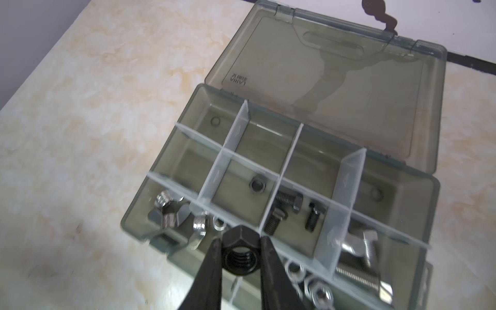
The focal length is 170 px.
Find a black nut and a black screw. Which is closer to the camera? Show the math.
Black nut: at (240, 238), depth ≈ 8.7 cm
Black screw: at (316, 210), depth ≈ 20.9 cm
Compare the depths: 8.7 < 20.9
Answer: black nut
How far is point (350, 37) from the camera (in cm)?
28.5
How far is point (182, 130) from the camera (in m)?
0.23
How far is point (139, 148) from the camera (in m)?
0.28
